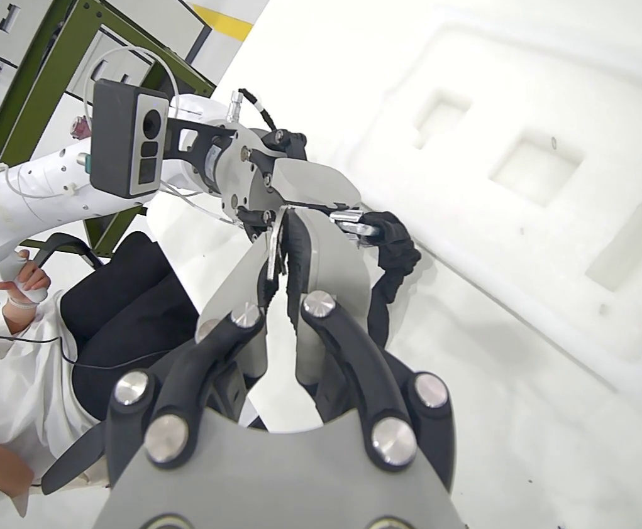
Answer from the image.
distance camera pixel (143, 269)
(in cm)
66.4 cm.
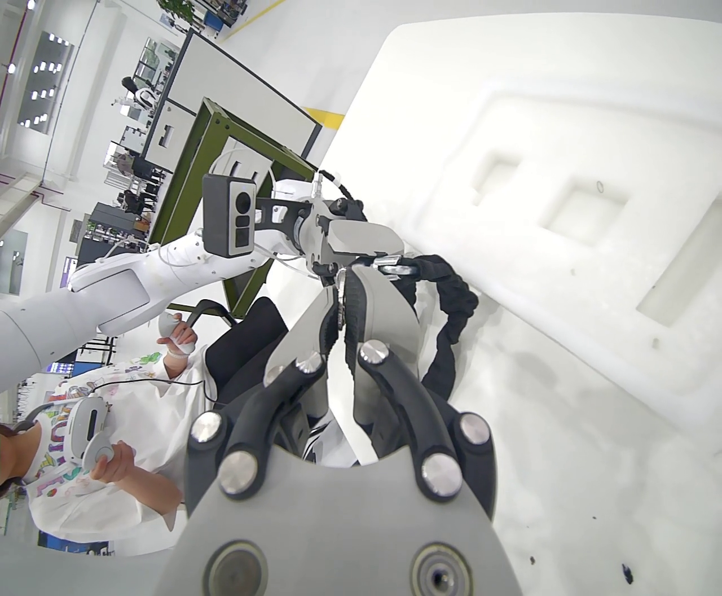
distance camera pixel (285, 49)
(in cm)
260.8 cm.
